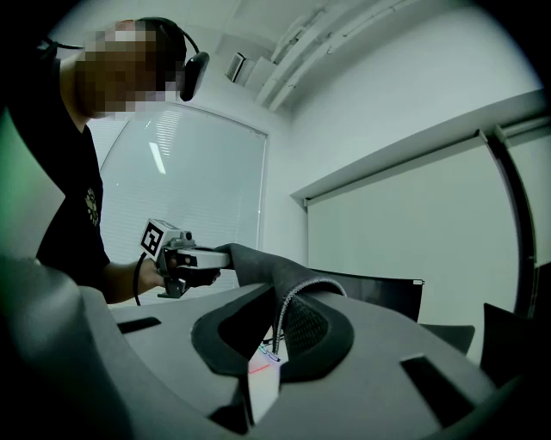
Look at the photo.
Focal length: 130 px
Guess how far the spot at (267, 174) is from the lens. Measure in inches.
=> 41.6 in
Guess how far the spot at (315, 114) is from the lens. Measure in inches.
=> 39.5 in
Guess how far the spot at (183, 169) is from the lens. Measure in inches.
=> 28.5 in
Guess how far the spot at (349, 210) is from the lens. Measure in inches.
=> 31.4 in
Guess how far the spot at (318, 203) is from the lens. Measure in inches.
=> 41.5 in
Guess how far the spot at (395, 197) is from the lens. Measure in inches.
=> 21.7 in
